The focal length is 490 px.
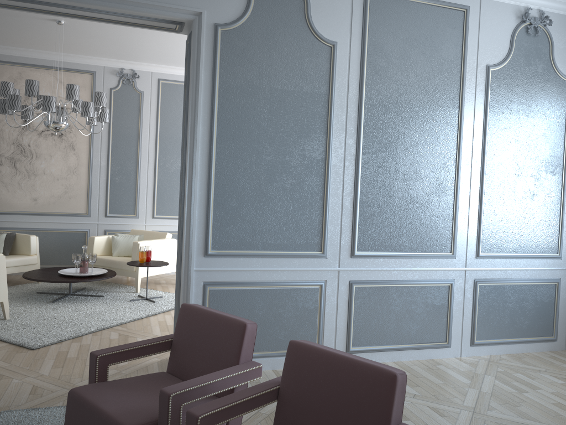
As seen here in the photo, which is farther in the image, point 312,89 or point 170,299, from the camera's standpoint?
point 170,299

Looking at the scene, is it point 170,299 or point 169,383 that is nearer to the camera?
point 169,383

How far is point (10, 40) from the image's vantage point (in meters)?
5.56

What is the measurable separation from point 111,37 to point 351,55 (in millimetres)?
3151

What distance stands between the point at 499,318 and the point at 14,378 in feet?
11.0

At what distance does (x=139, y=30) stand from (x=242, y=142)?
2.63 meters

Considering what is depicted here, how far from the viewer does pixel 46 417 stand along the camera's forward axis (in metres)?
2.39

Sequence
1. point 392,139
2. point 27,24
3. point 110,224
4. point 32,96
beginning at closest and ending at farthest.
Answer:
1. point 392,139
2. point 32,96
3. point 27,24
4. point 110,224

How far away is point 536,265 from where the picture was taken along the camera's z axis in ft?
12.6

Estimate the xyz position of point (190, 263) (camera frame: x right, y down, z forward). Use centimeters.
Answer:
(-57, 37, 303)

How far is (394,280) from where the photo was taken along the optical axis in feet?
11.4

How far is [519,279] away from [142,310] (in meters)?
3.26

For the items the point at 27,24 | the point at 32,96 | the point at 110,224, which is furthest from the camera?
the point at 110,224

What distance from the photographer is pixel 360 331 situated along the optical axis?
3400mm

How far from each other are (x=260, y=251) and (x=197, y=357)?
1.12 m

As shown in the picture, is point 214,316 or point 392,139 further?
point 392,139

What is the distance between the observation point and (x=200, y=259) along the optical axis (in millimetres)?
3045

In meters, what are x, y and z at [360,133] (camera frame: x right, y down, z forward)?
(0.53, -0.48, 3.33)

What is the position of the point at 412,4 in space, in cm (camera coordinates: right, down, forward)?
(91, -139, 343)

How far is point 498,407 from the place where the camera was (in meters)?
2.79

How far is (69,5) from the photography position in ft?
9.33

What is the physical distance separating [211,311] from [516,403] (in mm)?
1946

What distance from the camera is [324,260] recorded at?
10.8 feet
